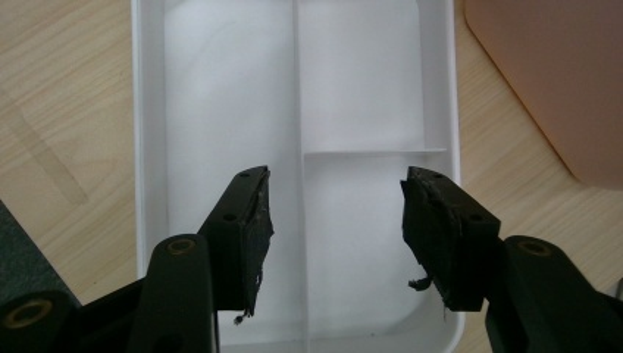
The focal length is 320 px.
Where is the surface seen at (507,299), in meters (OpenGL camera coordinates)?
(0.041, -0.026, -0.066)

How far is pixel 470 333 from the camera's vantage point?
190 mm

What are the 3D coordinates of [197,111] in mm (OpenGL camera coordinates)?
(-64, 37, -179)

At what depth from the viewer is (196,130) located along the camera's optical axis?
0.179 meters

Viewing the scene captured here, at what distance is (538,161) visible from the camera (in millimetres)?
194

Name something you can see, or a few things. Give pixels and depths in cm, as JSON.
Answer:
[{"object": "white tray", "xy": [149, 147], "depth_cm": 16.0}]

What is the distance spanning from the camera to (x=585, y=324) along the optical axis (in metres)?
0.051

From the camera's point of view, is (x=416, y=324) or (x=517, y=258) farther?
(x=416, y=324)

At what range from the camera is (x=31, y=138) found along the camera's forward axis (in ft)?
0.564

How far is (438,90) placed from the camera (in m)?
0.175

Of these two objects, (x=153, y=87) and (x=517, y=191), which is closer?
(x=153, y=87)

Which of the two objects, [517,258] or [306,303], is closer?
[517,258]

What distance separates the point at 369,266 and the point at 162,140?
137 mm

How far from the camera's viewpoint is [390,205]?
187 mm

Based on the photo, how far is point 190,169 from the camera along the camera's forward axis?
0.179 meters

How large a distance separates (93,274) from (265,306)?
9.6 centimetres

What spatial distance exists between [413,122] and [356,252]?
83 millimetres

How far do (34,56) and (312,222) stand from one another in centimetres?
17.7
